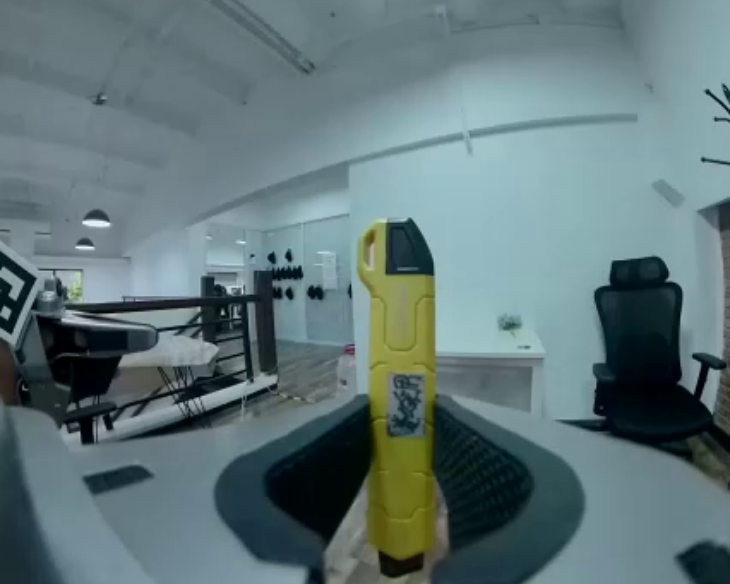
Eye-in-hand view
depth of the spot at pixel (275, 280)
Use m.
5.646 m
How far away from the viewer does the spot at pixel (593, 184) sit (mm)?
1198 mm
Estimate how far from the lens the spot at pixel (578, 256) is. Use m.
1.296 m
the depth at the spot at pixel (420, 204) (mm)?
1834 mm
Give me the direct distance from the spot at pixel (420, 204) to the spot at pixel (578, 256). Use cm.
116.2 cm
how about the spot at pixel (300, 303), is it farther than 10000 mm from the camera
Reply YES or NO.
NO
